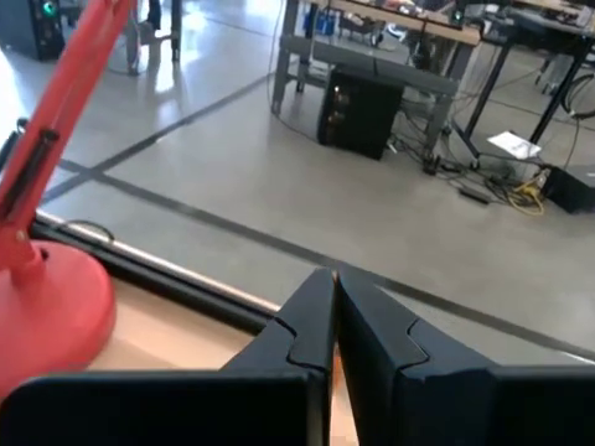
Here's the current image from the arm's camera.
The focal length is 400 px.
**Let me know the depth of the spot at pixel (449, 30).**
226.4 centimetres

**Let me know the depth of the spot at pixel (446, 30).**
227.0 centimetres

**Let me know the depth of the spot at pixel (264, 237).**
180.5 centimetres

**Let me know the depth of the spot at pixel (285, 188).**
216.5 centimetres

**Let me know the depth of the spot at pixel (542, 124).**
284.4 centimetres

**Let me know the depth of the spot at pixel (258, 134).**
262.5 centimetres

